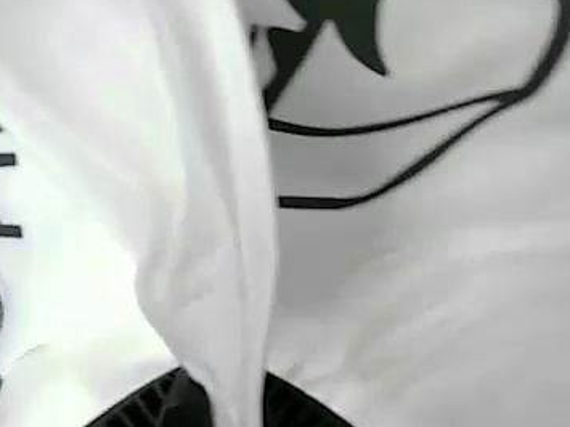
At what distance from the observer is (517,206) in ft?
0.608

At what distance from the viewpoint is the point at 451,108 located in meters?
0.179

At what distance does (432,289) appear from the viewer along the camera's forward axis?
0.621 feet

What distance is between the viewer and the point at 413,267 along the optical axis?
0.620 feet

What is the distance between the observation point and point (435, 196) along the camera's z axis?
185mm

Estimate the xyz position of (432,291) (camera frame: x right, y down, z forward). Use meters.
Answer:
(0.038, 0.020, 0.189)

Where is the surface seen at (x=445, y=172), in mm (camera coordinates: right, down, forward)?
(39, -10, 184)

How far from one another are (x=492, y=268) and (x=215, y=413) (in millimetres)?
94

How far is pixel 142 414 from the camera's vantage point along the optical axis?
109mm

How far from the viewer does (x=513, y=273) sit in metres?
0.188

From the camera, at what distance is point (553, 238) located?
0.187 m

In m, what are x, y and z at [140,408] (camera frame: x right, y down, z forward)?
(-0.022, 0.030, 0.110)

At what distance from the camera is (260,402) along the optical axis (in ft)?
0.391
